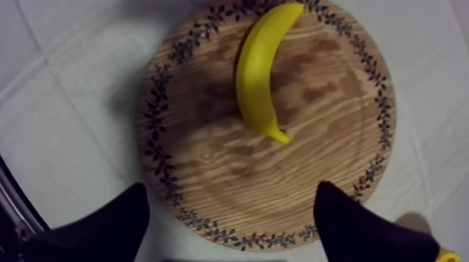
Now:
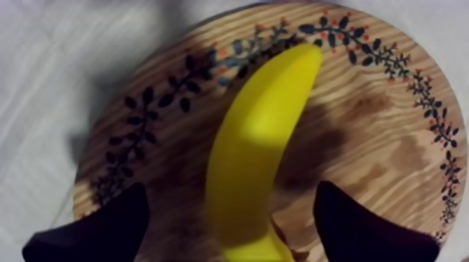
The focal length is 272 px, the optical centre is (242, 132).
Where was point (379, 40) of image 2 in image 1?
[334, 14]
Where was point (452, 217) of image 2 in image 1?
[388, 145]
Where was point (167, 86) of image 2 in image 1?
[230, 8]
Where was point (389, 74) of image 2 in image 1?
[339, 32]
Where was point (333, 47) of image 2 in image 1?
[310, 11]
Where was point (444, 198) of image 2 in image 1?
[379, 126]
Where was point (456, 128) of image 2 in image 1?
[384, 77]
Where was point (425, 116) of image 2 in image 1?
[361, 61]
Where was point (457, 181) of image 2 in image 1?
[389, 116]
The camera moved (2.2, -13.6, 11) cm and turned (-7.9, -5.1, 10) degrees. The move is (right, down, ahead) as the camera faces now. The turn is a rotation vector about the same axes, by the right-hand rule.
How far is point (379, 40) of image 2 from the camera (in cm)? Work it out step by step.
In image 1: (334, 14)
Lens distortion: too large to triangulate
Depth: about 13.3 cm
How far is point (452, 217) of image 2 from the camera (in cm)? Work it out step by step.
In image 1: (388, 145)
Lens distortion: too large to triangulate
Depth: about 18.2 cm
